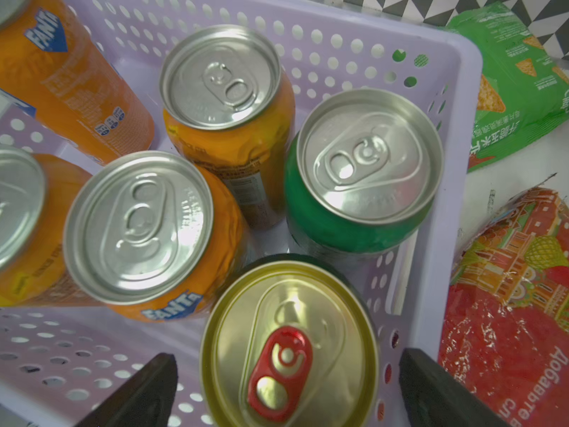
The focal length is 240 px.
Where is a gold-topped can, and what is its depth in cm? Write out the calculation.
Position in the image: (286, 332)
Opposite edges: (202, 340), (376, 340)
Size in pixels = 376 − 202 = 174 px
Physical size ≈ 5.8 cm
Depth = focal length × physical size / size in pixels = 240 × 5.8 / 174 = 8.0 cm
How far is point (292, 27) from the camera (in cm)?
16.9
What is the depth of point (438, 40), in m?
0.147
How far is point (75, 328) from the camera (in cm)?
17.9
